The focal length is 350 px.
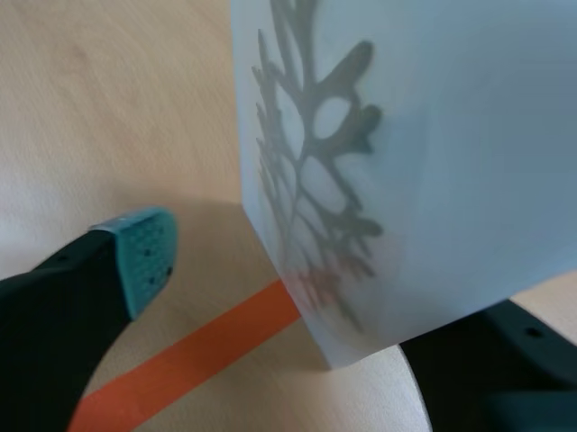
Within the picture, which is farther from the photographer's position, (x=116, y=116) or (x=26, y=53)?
(x=26, y=53)

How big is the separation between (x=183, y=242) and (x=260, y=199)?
0.052m

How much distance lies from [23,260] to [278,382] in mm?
132

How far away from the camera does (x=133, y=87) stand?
226 mm

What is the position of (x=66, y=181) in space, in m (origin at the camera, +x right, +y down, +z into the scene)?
(-0.123, -0.018, 0.188)

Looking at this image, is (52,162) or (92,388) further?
(52,162)

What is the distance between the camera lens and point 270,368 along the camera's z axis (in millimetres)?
148

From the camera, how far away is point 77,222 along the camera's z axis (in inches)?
6.93

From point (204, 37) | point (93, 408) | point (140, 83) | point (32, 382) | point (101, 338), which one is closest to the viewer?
point (32, 382)

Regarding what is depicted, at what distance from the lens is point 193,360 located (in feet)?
0.483

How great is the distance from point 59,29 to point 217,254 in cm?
21.9

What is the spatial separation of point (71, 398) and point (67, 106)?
187 mm

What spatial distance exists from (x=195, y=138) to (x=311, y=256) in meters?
0.126

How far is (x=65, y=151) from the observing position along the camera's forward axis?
19.8 cm

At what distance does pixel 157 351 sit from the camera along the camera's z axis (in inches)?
5.85

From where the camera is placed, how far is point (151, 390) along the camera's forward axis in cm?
14.1

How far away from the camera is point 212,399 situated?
14.1cm

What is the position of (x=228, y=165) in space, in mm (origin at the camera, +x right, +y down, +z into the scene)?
(-37, -28, 199)

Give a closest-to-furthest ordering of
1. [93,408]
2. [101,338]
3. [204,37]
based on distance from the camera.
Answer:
1. [101,338]
2. [93,408]
3. [204,37]

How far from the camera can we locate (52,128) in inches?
8.09

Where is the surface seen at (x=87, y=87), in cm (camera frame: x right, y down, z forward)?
(-13.3, -8.1, 22.4)

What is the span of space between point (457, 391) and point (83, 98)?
0.247 m
